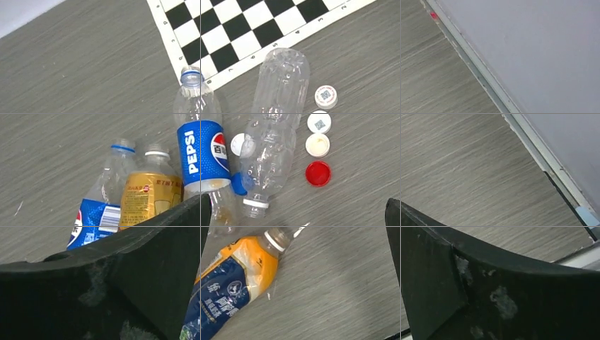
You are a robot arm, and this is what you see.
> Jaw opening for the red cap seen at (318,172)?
33mm
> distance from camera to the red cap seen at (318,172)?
386mm
